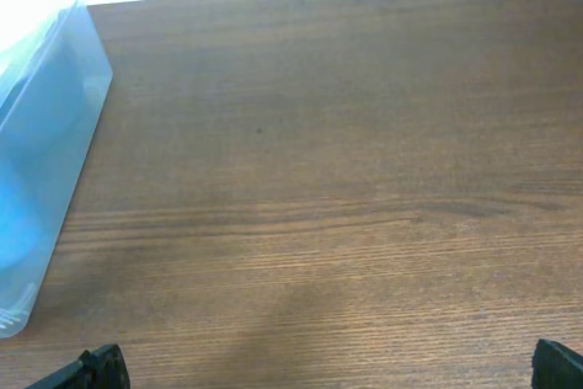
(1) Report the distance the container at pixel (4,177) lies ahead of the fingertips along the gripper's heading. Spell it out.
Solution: fourteen centimetres
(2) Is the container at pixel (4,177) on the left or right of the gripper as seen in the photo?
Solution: left
